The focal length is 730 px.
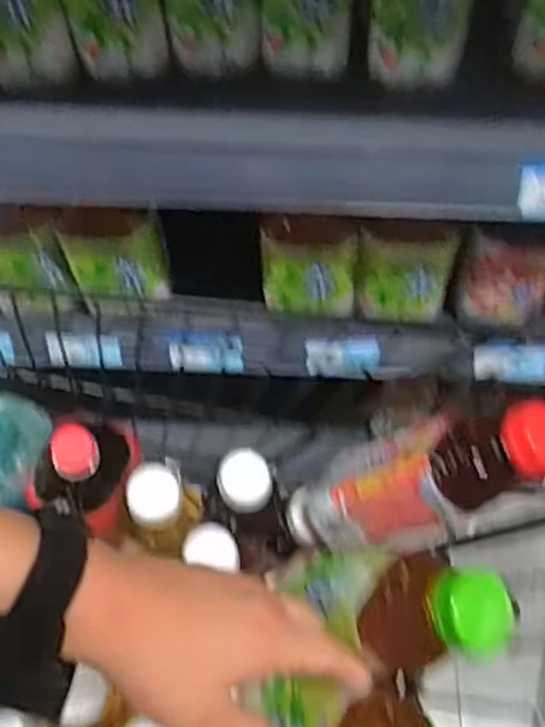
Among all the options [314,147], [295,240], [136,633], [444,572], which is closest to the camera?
[136,633]

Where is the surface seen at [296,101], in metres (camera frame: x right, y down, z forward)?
(0.019, -0.206, 0.562)

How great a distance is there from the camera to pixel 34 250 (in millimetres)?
685

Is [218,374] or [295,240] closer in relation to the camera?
[295,240]

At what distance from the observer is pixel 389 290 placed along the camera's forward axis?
723mm

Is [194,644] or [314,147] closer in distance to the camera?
[194,644]

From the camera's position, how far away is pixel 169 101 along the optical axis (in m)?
0.570

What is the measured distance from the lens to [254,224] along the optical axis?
658 millimetres

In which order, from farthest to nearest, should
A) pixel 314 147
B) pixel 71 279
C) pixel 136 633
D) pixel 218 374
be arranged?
pixel 218 374, pixel 71 279, pixel 314 147, pixel 136 633

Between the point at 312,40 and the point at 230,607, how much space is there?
0.397 metres

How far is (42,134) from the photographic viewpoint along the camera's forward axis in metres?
0.547

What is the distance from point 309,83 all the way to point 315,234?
129 millimetres

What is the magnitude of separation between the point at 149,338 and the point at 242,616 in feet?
1.505

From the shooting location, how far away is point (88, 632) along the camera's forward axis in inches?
12.30

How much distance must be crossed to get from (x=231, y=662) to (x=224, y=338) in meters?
0.473

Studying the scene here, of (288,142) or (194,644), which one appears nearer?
(194,644)

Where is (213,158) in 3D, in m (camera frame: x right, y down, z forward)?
(-0.044, -0.156, 0.550)

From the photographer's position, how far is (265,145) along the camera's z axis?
1.777ft

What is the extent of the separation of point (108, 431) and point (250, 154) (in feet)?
0.896

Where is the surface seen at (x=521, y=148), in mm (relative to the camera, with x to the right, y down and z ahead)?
(192, -165, 541)

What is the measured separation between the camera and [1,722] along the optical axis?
0.509 m

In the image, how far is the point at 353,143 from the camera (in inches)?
21.23

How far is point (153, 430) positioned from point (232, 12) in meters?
0.467
